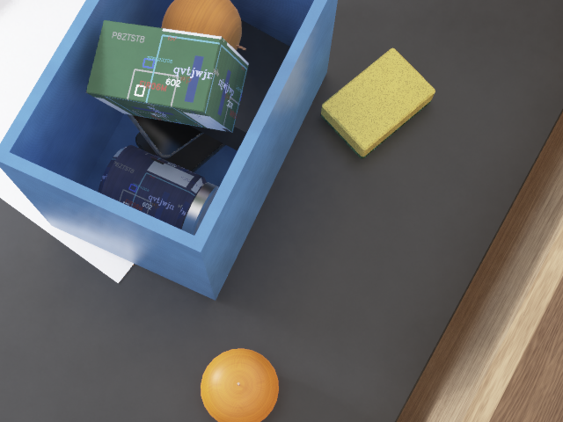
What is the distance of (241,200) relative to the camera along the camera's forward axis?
83.3cm

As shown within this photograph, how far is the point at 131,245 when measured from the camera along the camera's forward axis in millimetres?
866

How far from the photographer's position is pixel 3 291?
3.137 feet

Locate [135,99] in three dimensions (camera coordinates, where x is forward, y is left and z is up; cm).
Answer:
(78.7, 13.0, 9.9)

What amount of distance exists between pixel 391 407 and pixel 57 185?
0.420 m

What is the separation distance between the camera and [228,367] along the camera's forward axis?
0.868 m

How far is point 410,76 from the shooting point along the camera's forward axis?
3.286 ft

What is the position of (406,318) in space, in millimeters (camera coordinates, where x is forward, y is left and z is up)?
(954, -137, -118)

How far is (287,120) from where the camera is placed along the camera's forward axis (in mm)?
896

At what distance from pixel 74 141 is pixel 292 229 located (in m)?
0.254

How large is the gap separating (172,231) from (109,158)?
278mm

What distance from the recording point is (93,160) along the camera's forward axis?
38.63 inches

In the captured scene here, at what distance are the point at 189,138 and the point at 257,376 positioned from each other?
0.269 meters

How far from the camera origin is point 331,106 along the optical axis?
98.9 centimetres

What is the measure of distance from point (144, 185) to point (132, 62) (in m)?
0.157

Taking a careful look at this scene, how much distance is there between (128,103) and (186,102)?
6.6 centimetres

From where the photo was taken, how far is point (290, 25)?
0.944 metres

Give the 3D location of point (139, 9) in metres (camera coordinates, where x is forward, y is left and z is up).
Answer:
(0.917, 0.147, 0.210)
